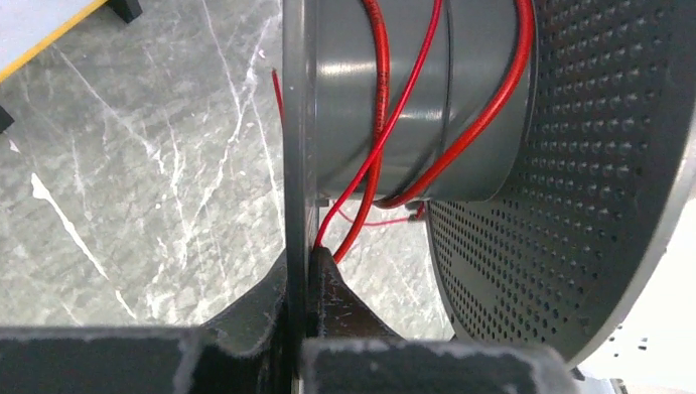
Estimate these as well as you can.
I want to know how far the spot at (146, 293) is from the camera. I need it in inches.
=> 14.5 in
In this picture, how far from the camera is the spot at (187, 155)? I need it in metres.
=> 0.413 m
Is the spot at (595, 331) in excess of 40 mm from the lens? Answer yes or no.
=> Yes
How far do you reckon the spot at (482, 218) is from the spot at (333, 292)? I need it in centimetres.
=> 8.4 cm
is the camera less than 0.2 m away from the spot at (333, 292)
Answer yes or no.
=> Yes
